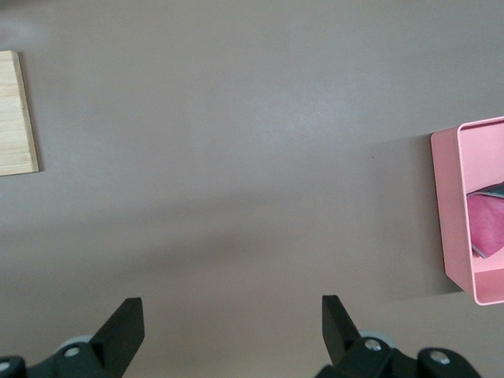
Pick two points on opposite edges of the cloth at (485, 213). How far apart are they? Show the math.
Real size: about 13.4 cm
Endpoints: (485, 188), (485, 257)
Size in the image = 257 - 188 = 69 px
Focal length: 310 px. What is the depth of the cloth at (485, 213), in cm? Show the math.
Depth = focal length * real size / size in the image = 310 * 13.4 / 69 = 60.2 cm
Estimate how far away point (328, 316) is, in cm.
13.5
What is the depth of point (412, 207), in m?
0.61
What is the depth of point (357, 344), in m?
0.11
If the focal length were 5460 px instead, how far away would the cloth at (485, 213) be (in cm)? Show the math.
Depth = focal length * real size / size in the image = 5460 * 13.4 / 69 = 1060.3 cm
